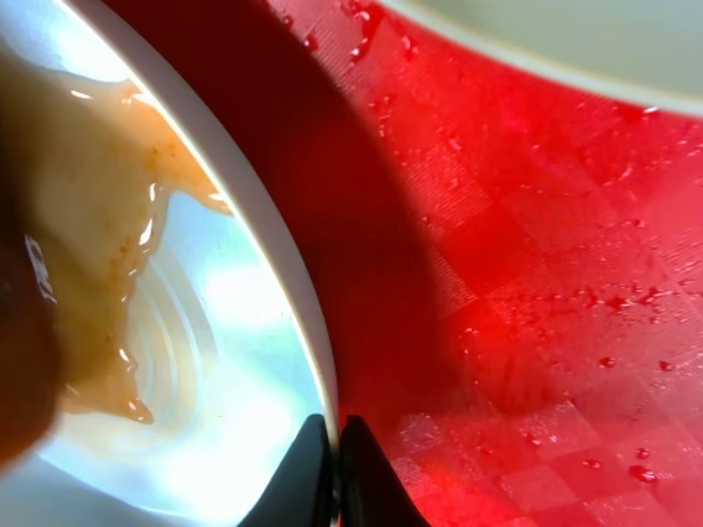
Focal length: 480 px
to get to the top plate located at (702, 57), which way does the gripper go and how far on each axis 45 mm right, 70 mm up, 9 mm back
